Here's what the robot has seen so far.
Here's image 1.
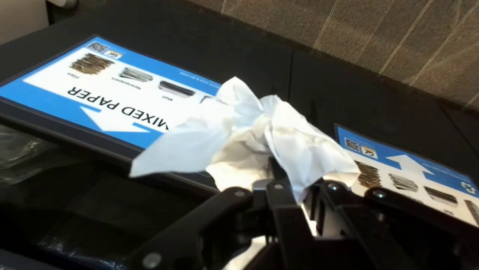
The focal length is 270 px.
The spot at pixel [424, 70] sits 85 centimeters from the camera.
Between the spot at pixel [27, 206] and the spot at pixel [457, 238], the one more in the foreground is the spot at pixel [457, 238].
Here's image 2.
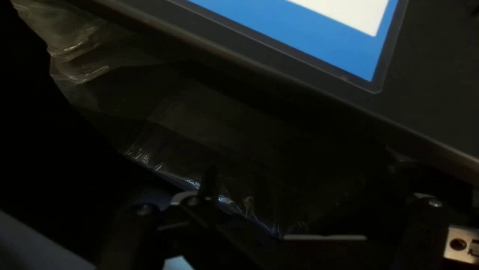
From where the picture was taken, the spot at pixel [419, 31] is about 18 centimeters away.
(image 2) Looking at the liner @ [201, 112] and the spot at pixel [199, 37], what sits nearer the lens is the spot at pixel [199, 37].
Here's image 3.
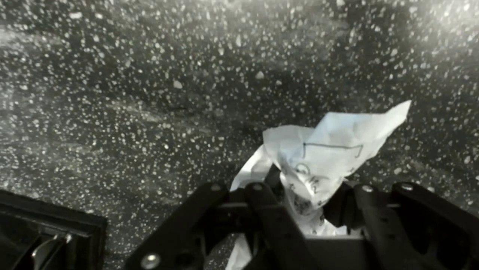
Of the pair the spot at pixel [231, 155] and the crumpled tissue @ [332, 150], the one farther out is the spot at pixel [231, 155].
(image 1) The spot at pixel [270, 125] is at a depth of 15 centimeters.
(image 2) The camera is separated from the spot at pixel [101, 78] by 36 centimeters.
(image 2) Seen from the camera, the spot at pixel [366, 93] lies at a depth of 15 centimeters.
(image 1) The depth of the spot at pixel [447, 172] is 52 centimeters.
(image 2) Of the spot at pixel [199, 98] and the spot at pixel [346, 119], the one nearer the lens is the spot at pixel [346, 119].
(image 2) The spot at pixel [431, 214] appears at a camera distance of 10 centimeters.
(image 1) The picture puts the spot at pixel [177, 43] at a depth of 57 centimeters.
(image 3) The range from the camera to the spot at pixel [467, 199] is 16 centimeters.
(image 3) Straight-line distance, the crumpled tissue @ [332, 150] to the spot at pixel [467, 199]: 10 centimeters.
